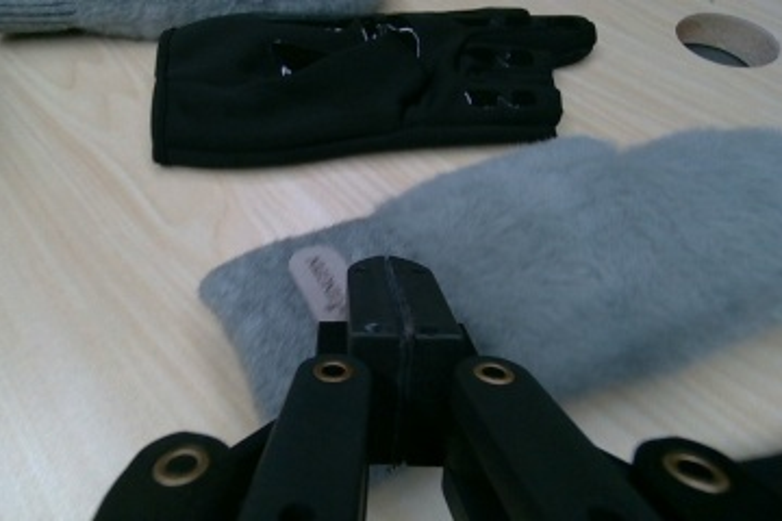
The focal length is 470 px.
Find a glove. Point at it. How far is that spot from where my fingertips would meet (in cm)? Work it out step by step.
Where the fingertips would meet: at (375, 287), depth ~ 11.2 cm
Glove: at (289, 90), depth ~ 20.4 cm
Forward = object depth - fingertip depth = 20.4 - 11.2 = 9.2 cm
Right of the fingertips ~ -3.0 cm
Down from the fingertips ~ -8.0 cm
Straight-line distance = sqrt(forward**2 + right**2 + down**2) = sqrt(9.2**2 + (-3.0)**2 + (-8.0)**2) = 12.6 cm
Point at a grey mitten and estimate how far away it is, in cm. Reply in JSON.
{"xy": [611, 257], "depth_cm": 15.2}
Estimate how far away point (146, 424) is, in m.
0.150
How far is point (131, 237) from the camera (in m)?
0.189
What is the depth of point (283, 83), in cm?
20.4
